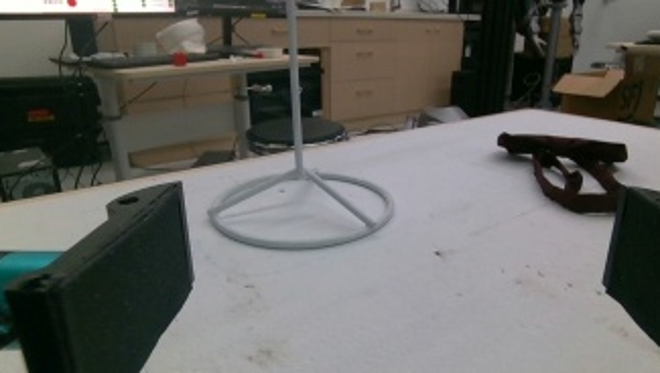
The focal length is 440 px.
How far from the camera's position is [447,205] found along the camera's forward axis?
0.343m

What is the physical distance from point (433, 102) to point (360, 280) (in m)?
3.533

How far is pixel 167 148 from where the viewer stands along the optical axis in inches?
99.79

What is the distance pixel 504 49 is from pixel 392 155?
119.5cm

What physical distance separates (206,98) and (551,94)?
2.780 m

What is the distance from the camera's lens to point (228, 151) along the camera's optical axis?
8.472ft

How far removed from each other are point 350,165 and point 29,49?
2915 millimetres

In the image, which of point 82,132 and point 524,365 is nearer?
point 524,365

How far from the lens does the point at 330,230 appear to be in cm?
30.7

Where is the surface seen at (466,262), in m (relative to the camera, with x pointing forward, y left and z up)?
(0.262, -0.082, -0.046)

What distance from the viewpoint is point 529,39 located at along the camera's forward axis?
135.03 inches

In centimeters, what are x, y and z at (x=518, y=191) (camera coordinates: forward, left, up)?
(36.8, -16.2, -0.4)

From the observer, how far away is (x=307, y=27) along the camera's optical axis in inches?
111.12

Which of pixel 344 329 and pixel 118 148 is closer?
pixel 344 329

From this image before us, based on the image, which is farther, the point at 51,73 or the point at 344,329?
the point at 51,73

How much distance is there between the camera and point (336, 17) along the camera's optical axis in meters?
2.900

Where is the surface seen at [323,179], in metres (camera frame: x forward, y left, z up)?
(0.405, 0.005, 0.007)

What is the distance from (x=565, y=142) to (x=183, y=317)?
15.01 inches

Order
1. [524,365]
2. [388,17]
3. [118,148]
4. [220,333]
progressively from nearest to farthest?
1. [524,365]
2. [220,333]
3. [118,148]
4. [388,17]

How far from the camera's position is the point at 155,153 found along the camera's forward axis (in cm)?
251.2

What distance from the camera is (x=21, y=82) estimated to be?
229.9 centimetres

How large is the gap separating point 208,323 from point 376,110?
10.476 ft

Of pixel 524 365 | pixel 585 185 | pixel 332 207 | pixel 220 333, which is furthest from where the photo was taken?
pixel 585 185
